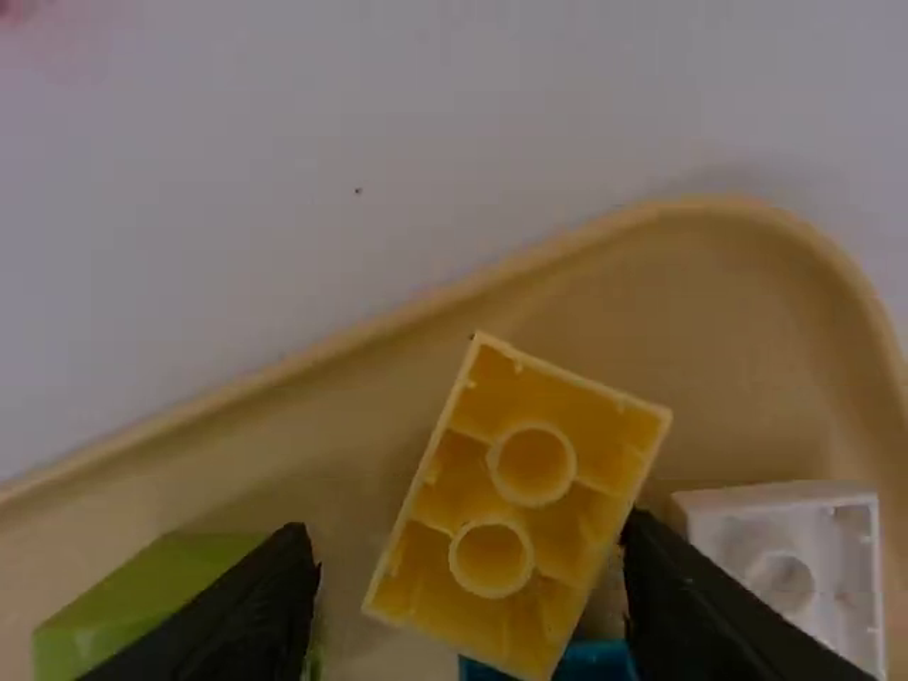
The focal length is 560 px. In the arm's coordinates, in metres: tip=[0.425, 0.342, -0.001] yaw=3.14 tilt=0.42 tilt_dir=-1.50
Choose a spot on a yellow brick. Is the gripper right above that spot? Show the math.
Yellow brick: at (519, 502)
Going straight down, the gripper lands at: (469, 546)
Offset right in the picture: about 0.008 m
Offset up in the picture: about 0.013 m
Picture right, in the arm's axes = (cos(yaw), sin(yaw)) = (cos(3.14), sin(3.14)) = (-1.000, 0.002)
Picture up, in the arm's axes = (-sin(yaw), cos(yaw)) = (-0.002, -1.000)
Move = offset right * picture right + offset up * picture up = 0.008 * (-1.000, 0.002) + 0.013 * (-0.002, -1.000) = (-0.008, -0.013) m
New position = tip + move = (0.425, 0.342) + (-0.008, -0.013) = (0.417, 0.329) m
Length of the move = sqrt((-0.008)^2 + (-0.013)^2) = 0.015 m
Lined up (within 0.02 m)? 0.015 < 0.02, so yes
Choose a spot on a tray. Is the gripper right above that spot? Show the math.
Tray: at (710, 213)
Going straight down, the gripper lands at: (469, 546)
Offset right in the picture: about 0.044 m
Offset up in the picture: about 0.058 m
Picture right, in the arm's axes = (cos(yaw), sin(yaw)) = (cos(3.14), sin(3.14)) = (-1.000, 0.002)
Picture up, in the arm's axes = (-sin(yaw), cos(yaw)) = (-0.002, -1.000)
Move = offset right * picture right + offset up * picture up = 0.044 * (-1.000, 0.002) + 0.058 * (-0.002, -1.000) = (-0.044, -0.058) m
New position = tip + move = (0.425, 0.342) + (-0.044, -0.058) = (0.381, 0.284) m
Length of the move = sqrt((-0.044)^2 + (-0.058)^2) = 0.073 m
Lined up (within 0.02 m)? 0.073 >= 0.02, so no
